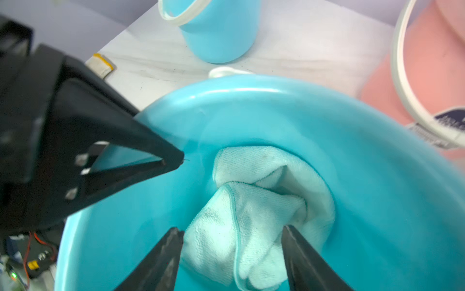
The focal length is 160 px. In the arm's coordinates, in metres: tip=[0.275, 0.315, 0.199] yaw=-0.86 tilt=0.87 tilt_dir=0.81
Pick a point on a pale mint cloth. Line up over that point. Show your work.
Pale mint cloth: pixel (254, 209)
Spot straight below the gripper: (240, 227)
Offset right in the picture: about 0.016 m
Offset up in the picture: about 0.017 m
Picture right, in the arm's axes = (cos(yaw), sin(yaw)) = (cos(-0.86), sin(-0.86)) = (0.652, -0.758)
Picture up, in the arm's axes = (-sin(yaw), cos(yaw)) = (0.758, 0.652)
Move = offset right * picture right + offset up * picture up = 0.016 * (0.652, -0.758) + 0.017 * (0.758, 0.652) = (0.023, -0.001) m
Target = tip + move = (0.275, 0.315) + (0.023, -0.001) = (0.298, 0.314) m
Distance to move = sqrt(0.023^2 + (-0.001)^2) = 0.023 m
Lined up already (within 0.02 m)? 0.023 >= 0.02, so no
